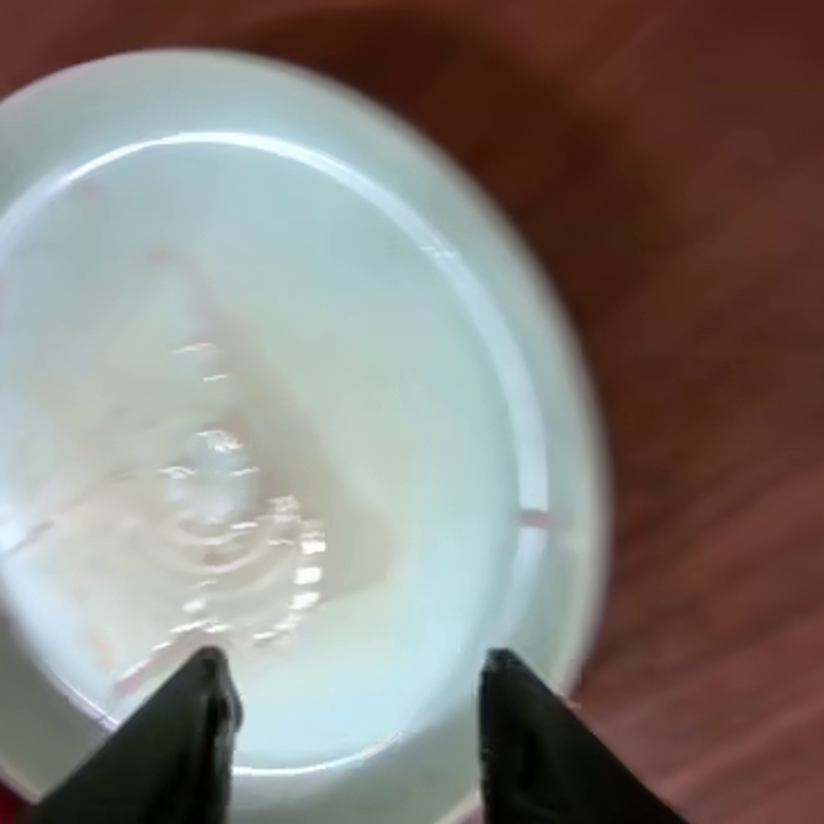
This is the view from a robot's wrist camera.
Prompt: The pale plate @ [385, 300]: still ahead of the fingertips after they advance 0.04 meters in the direction they face? Format: JSON
Response: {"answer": true}

Prompt: The pale plate: lateral and vertical shift needed to align the TCP? Answer in meters. Format: JSON Count right and up as positive.
Response: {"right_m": 0.006, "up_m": 0.024}

